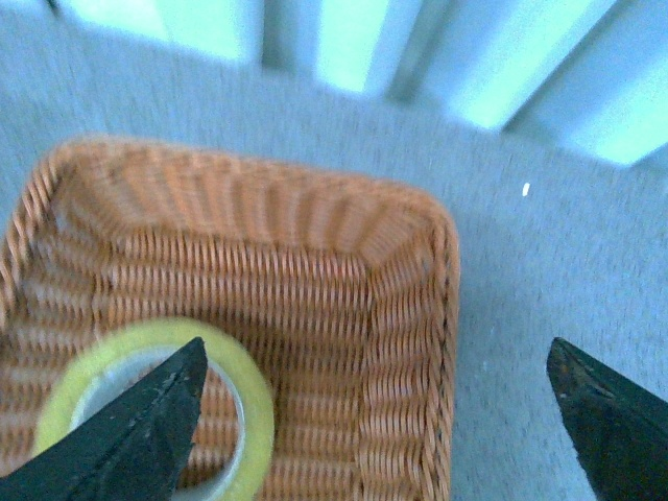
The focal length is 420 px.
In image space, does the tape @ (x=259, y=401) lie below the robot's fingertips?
yes
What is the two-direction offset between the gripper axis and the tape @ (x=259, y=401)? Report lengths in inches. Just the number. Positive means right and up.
(-1.8, -4.0)
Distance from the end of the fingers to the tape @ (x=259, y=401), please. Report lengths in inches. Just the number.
5.1
